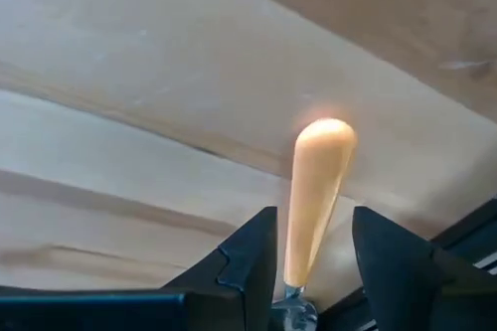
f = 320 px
**Question:** how much further does the gripper need to advance to be level with the orange utensil handle
**Answer:** 10 mm

**Question:** Estimate the left/right move needed to align the gripper with the orange utensil handle.
**Answer:** Right: 2 mm

